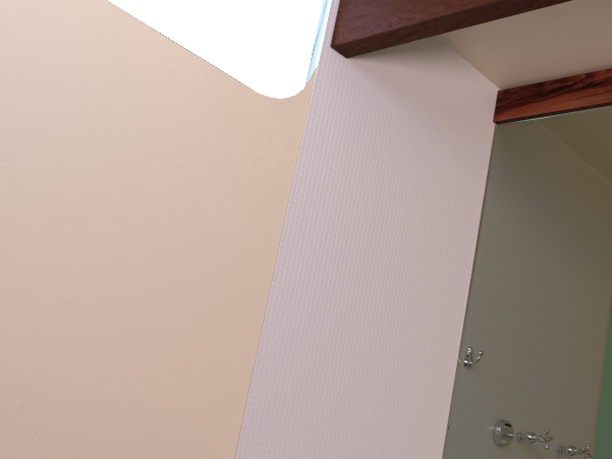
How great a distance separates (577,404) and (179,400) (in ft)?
4.71

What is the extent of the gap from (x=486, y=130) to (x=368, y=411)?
132 centimetres

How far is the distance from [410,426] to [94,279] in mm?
1446

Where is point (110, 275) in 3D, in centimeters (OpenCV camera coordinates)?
(-49, 11, 223)

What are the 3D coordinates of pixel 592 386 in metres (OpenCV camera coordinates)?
(0.96, 0.53, 3.06)

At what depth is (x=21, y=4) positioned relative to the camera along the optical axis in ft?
6.97

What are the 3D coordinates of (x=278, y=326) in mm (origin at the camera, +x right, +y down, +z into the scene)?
(-82, 289, 2684)

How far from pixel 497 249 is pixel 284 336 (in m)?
1.15

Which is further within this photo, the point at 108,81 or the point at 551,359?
the point at 551,359

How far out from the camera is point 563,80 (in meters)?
3.60

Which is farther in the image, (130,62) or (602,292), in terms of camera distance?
(602,292)

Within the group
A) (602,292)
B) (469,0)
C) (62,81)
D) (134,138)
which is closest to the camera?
(62,81)

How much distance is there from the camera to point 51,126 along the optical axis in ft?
7.04

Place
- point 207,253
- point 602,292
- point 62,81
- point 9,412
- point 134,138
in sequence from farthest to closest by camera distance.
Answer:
point 602,292, point 207,253, point 134,138, point 62,81, point 9,412

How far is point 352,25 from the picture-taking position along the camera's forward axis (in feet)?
9.68

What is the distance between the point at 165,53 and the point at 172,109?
0.49 ft

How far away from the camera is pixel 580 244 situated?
329 centimetres

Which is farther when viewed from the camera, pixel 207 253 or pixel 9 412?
pixel 207 253

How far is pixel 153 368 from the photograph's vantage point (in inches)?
91.0

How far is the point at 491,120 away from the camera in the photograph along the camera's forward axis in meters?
3.73

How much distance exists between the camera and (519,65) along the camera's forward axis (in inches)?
142

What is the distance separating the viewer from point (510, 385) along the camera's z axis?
10.7 feet

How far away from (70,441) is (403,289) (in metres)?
1.44
